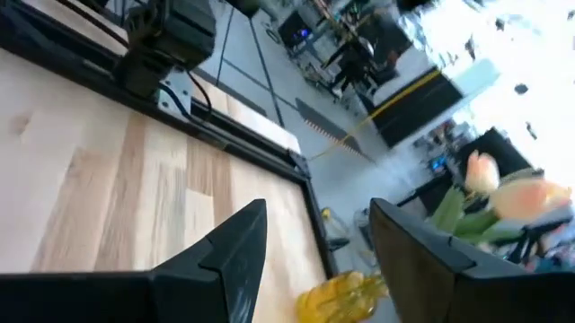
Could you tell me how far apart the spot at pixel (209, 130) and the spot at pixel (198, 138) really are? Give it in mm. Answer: They're about 23mm apart.
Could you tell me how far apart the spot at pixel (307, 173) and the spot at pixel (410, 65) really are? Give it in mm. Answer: They're about 5315mm apart.
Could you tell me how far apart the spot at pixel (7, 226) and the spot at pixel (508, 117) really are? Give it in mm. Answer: They're about 5738mm apart.
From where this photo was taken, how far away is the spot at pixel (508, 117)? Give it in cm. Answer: I'd estimate 455.7cm.
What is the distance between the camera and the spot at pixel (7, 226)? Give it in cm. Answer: Roughly 22.9cm.
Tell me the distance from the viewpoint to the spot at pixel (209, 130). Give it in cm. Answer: Somewhere near 47.4cm.
